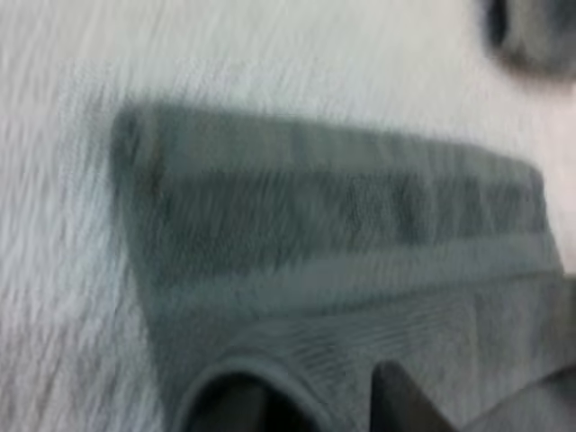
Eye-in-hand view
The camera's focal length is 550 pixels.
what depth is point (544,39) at 31.5cm, roughly.
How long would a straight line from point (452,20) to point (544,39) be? 10.6cm or so.
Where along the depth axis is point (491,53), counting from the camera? Around 26.7cm.
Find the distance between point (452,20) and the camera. I'd estimate 24.1cm.
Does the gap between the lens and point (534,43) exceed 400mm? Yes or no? No
